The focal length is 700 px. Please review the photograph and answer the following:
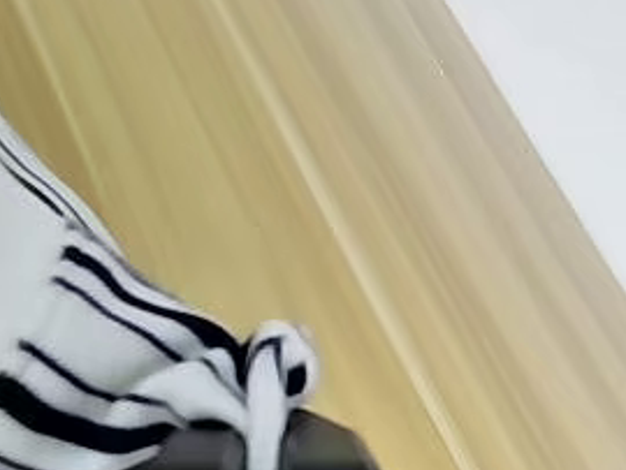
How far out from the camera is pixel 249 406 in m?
0.082

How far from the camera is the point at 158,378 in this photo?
3.33 inches

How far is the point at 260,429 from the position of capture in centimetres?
7.9

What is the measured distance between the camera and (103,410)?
0.087 metres

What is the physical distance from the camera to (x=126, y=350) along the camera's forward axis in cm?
9.0

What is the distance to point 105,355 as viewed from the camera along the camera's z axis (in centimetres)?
8.9
